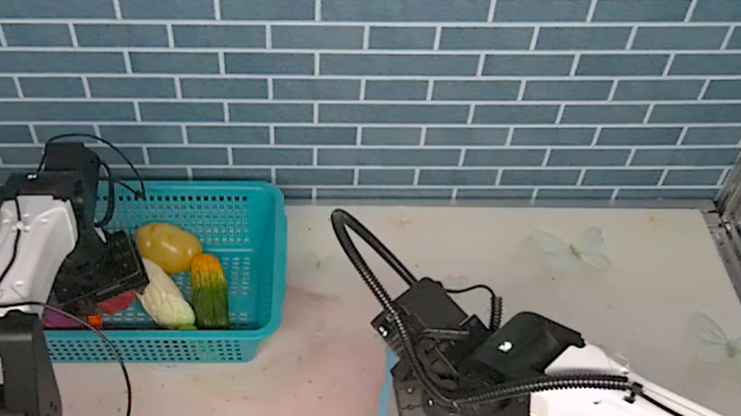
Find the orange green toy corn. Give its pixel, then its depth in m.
(209, 283), 1.083 m
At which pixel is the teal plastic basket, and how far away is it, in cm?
(244, 224), 114.4 cm
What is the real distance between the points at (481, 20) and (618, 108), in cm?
25.3
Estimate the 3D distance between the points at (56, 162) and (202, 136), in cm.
31.9
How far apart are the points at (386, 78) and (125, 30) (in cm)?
34.4
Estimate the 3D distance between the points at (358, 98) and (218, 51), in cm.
20.0
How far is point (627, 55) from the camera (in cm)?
107.0
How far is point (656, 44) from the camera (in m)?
1.06
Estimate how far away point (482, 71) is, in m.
1.09
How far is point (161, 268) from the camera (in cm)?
109.8
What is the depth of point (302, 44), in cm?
105.8
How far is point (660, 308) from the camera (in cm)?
112.2
